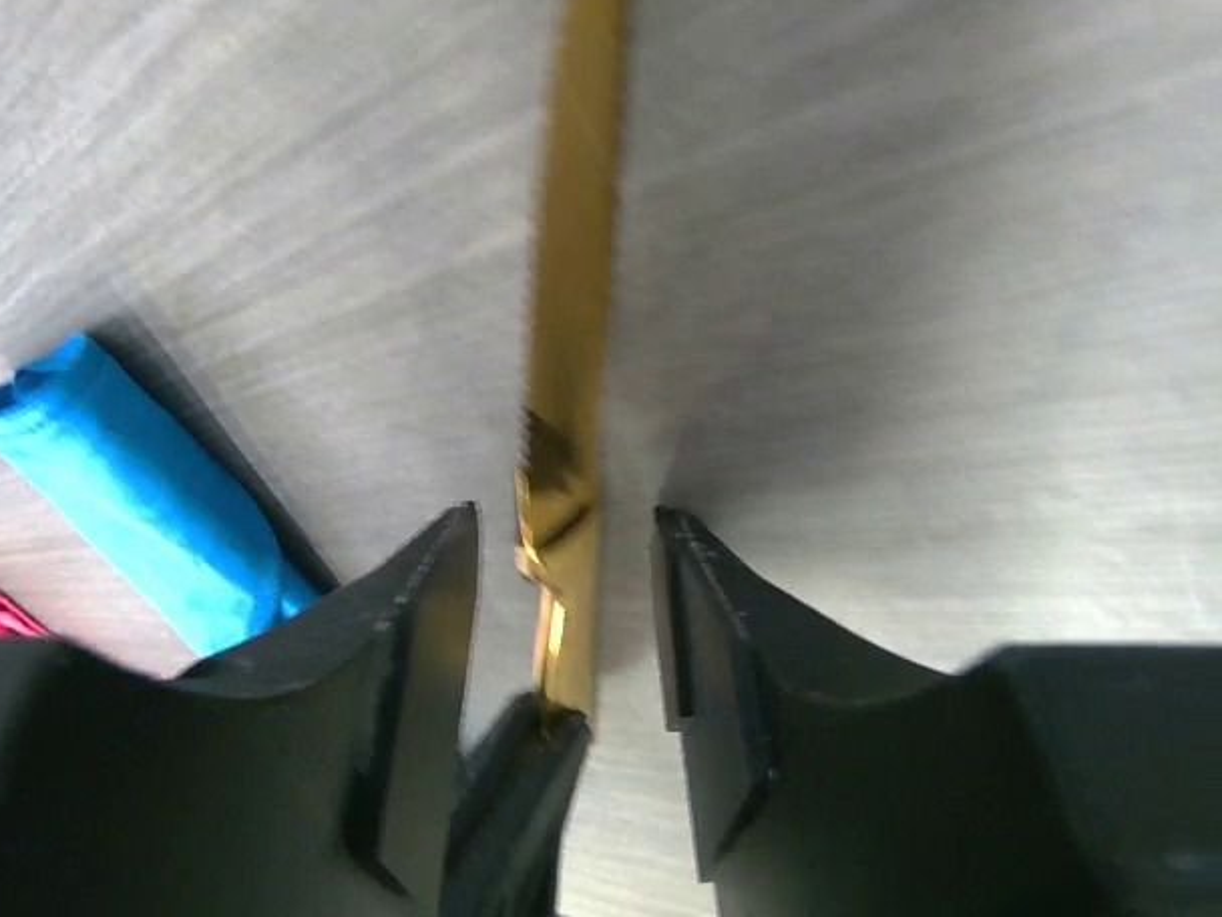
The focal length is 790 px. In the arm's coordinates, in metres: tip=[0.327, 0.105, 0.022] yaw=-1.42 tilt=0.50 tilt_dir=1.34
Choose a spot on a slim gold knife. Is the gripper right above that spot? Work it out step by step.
Slim gold knife: pixel (559, 503)
Spot straight below the gripper: (567, 528)
Gap right in the image ~ -0.001 m
Gap up in the image ~ 0.008 m
Image right, in the arm's axes = (cos(yaw), sin(yaw)) = (cos(-1.42), sin(-1.42)) = (0.150, -0.989)
Image up, in the arm's axes = (-sin(yaw), cos(yaw)) = (0.989, 0.150)
Move = gap right * image right + gap up * image up = -0.001 * (0.150, -0.989) + 0.008 * (0.989, 0.150) = (0.008, 0.002) m
Target = tip + move = (0.327, 0.105) + (0.008, 0.002) = (0.335, 0.107) m
Distance to move = sqrt(0.008**2 + 0.002**2) = 0.008 m
Lined up (within 0.02 m)? 0.008 < 0.02, so yes
